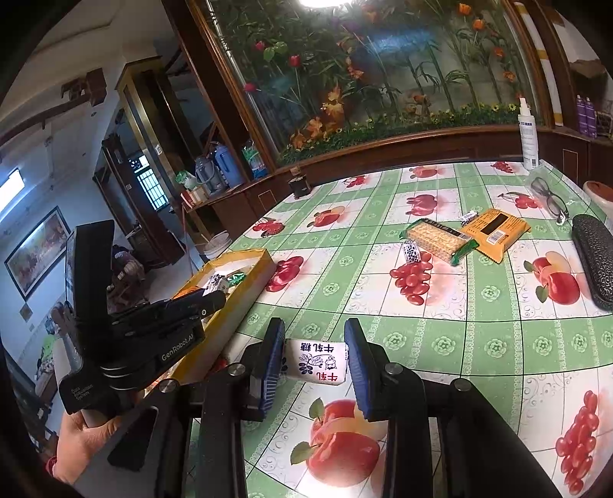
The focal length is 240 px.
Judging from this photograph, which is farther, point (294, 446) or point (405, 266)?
point (405, 266)

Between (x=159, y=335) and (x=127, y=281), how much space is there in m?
3.380

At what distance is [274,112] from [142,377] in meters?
1.623

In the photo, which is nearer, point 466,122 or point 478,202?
point 478,202

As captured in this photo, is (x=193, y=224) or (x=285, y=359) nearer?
(x=285, y=359)

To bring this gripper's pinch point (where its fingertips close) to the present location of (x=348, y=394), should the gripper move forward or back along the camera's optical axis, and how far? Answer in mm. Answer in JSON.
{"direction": "forward", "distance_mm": 56}

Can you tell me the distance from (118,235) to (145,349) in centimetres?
513.6

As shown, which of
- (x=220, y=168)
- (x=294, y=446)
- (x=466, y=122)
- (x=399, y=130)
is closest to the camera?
(x=294, y=446)

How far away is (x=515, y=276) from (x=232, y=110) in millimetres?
1890

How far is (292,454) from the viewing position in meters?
0.152

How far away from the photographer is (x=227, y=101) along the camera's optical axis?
1.377 meters

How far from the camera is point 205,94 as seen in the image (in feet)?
4.104

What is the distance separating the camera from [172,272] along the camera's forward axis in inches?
122.66

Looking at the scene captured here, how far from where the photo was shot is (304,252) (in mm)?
420

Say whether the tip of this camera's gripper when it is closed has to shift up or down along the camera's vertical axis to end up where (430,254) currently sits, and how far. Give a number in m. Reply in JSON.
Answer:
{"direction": "up", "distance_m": 0.049}

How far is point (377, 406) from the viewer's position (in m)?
0.063

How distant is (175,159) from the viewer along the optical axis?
182.7 centimetres

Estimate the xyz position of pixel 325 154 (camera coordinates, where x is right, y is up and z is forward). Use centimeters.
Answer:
(7.5, 65.2, 130.1)

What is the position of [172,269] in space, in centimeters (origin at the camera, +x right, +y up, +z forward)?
(-217.2, -8.9, 320.1)

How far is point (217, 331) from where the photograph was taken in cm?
28.2

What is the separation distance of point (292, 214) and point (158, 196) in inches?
181.30

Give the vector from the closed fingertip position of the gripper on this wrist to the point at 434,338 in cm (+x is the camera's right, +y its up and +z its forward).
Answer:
(11.3, -3.4, 6.4)

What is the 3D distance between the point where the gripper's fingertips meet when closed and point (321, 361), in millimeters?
24

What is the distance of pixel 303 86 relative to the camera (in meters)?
1.117

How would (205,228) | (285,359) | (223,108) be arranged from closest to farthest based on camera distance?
1. (285,359)
2. (223,108)
3. (205,228)

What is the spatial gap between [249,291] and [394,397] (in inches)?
12.04

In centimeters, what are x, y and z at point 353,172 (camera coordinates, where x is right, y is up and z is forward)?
(23.5, 53.8, 129.7)
